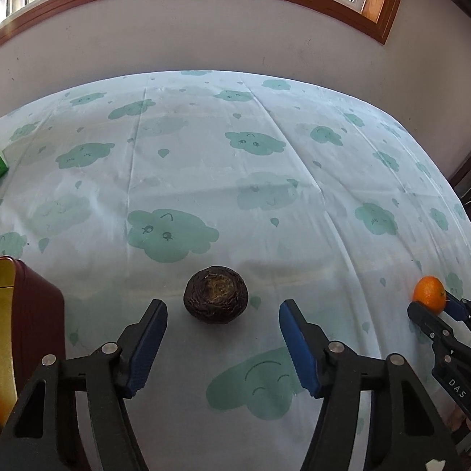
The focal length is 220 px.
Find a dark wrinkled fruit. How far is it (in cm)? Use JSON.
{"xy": [216, 293], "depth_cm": 11.5}
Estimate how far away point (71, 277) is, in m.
0.13
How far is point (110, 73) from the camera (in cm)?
42.9
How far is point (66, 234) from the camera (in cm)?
14.5
